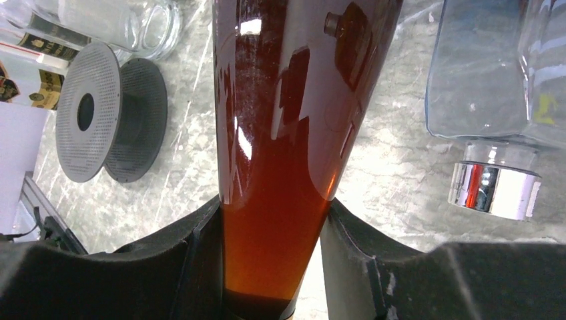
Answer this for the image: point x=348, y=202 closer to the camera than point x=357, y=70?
no
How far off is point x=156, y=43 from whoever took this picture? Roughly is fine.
The z-distance from the camera to point x=156, y=43 is 16 inches.
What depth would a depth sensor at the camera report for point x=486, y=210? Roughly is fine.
The estimated depth of point x=486, y=210 from the camera is 5 inches.
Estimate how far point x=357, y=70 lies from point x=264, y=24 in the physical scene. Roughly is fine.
Taking depth into account, point x=264, y=24 and point x=357, y=70 are 1 inch apart.
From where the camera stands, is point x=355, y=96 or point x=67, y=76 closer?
Between point x=355, y=96 and point x=67, y=76, the one more in the foreground is point x=355, y=96.
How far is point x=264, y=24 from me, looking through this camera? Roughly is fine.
In this image, the depth of point x=264, y=24 is roughly 3 inches.
